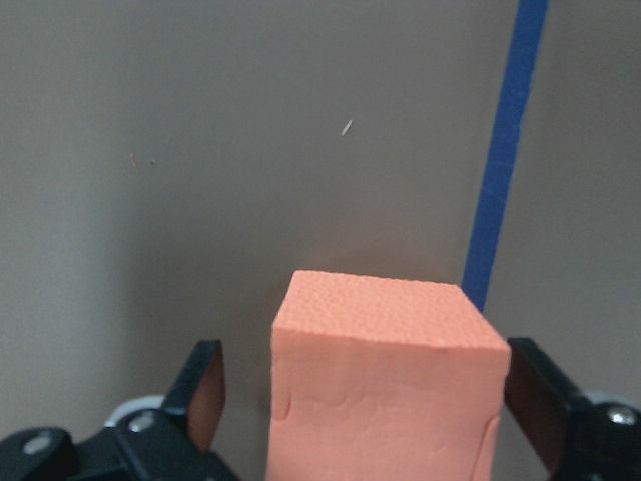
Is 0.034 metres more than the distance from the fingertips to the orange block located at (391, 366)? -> Nope.
